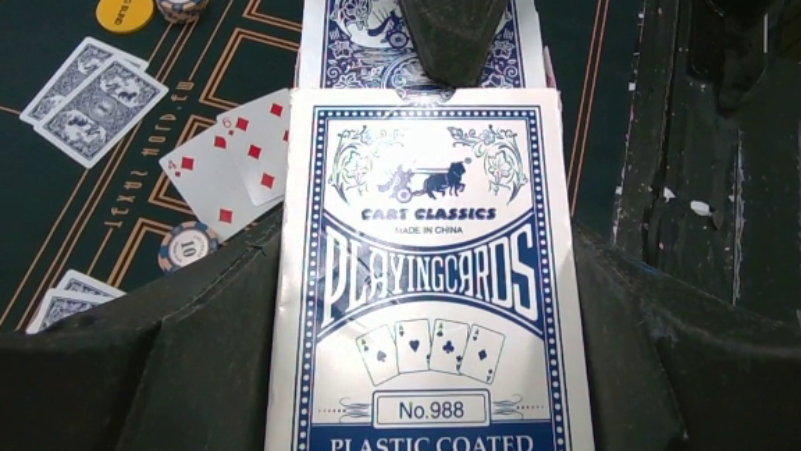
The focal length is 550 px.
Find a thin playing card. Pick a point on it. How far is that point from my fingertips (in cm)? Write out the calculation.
Where the fingertips would meet: pixel (427, 224), depth: about 14.9 cm
Thin playing card: pixel (113, 100), depth: about 44.5 cm
Ahead = object depth - fingertip depth = 44.5 - 14.9 = 29.6 cm
Right of the fingertips: about -26.3 cm
Down from the fingertips: about -6.5 cm
Distance = sqrt(ahead^2 + right^2 + down^2) = sqrt(29.6^2 + (-26.3)^2 + (-6.5)^2) = 40.1 cm
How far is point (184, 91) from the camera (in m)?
0.454
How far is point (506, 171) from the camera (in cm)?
12.2
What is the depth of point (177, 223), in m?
0.410
